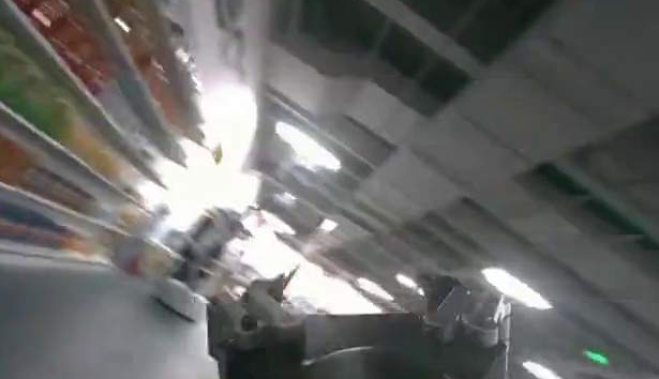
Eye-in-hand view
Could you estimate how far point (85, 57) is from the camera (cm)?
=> 192.6
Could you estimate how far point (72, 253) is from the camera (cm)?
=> 330.0
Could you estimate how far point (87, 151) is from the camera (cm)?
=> 251.2
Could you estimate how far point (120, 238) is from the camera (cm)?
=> 421.6
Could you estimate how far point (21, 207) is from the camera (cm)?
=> 233.4
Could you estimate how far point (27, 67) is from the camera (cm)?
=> 165.1
